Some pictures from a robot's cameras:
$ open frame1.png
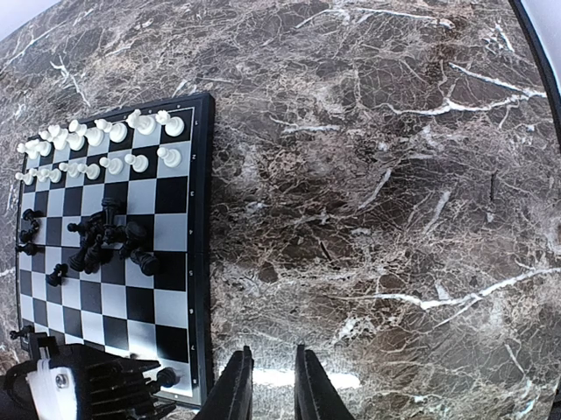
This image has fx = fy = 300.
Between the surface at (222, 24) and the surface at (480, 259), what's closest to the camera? Should be the surface at (480, 259).
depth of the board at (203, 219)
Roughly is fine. Roughly 24 cm.
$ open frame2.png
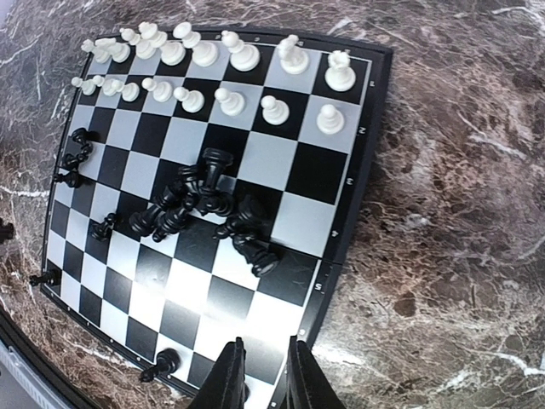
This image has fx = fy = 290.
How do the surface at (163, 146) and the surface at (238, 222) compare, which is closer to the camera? Pretty sure it's the surface at (238, 222).
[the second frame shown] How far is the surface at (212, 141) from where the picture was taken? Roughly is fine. The camera is 19 cm from the surface at (212, 141).
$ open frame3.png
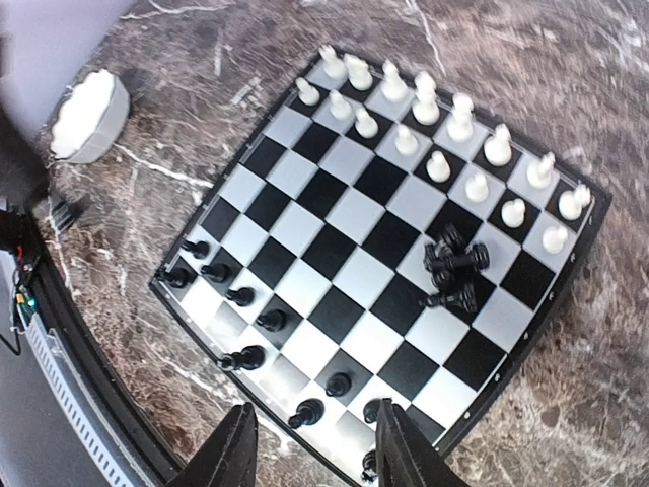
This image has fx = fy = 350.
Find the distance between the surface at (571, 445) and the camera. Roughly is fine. That's 18 cm.
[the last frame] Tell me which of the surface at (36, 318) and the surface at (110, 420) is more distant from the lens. The surface at (36, 318) is the farther one.
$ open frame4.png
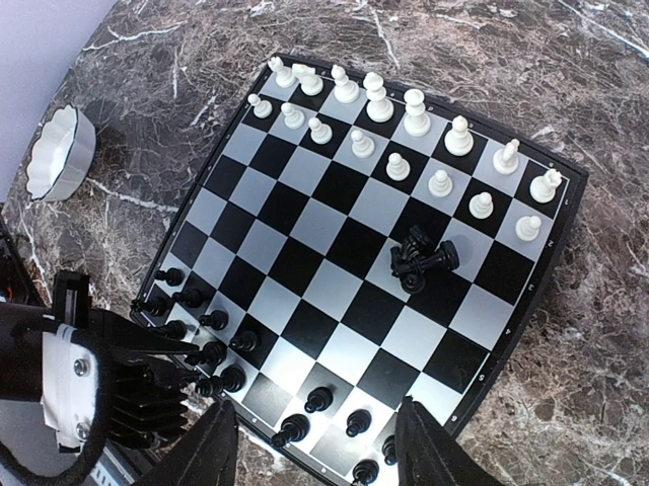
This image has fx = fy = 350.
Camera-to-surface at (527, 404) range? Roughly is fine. Around 19 cm.
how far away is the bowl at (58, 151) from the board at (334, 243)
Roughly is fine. Estimated: 45 cm.
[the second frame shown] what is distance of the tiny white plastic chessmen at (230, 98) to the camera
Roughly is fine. It's about 17 cm away.
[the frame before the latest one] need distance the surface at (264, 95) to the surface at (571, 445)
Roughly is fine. 40 cm
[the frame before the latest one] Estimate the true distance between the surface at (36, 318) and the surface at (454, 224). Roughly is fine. Straight line: 52 cm.
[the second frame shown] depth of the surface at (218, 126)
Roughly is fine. 19 cm or so.
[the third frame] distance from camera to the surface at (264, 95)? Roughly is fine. About 32 cm.
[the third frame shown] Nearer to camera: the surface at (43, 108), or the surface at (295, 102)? That's the surface at (295, 102).
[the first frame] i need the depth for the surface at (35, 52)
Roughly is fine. The depth is 36 cm.
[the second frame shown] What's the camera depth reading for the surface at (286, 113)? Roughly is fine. Its depth is about 17 cm.
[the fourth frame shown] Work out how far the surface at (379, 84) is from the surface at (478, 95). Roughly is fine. I get 9 cm.
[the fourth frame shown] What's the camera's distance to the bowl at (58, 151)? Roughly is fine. About 41 cm.
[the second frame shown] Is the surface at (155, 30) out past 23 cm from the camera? no
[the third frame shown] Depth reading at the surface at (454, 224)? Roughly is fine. The camera is 22 cm from the surface at (454, 224).
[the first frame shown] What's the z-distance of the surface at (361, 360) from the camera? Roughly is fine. About 21 cm.
